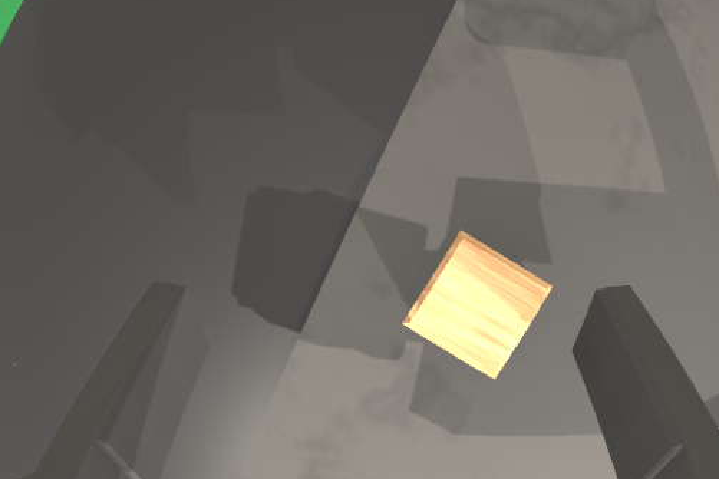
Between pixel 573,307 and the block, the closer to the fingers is the block.
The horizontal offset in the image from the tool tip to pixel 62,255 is 123 mm left.
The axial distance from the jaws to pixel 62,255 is 40 mm.
